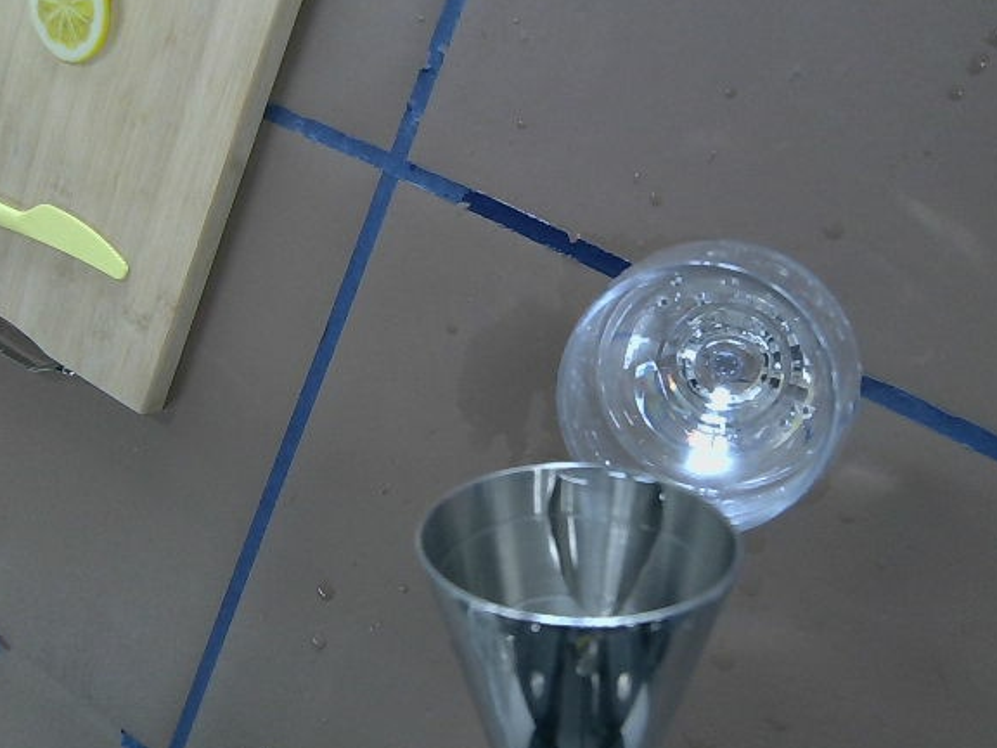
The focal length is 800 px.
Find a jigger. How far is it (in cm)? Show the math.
Position in the image: (565, 667)
Edge pixels: (447, 625), (710, 625)
Apparent size = 710 - 447 = 263 px
True size ≈ 6.1 cm
Depth = focal length * true size / apparent size = 800 * 6.1 / 263 = 18.6 cm
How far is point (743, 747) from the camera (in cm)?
38.4
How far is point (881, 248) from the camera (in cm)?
34.4
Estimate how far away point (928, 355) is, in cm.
34.2
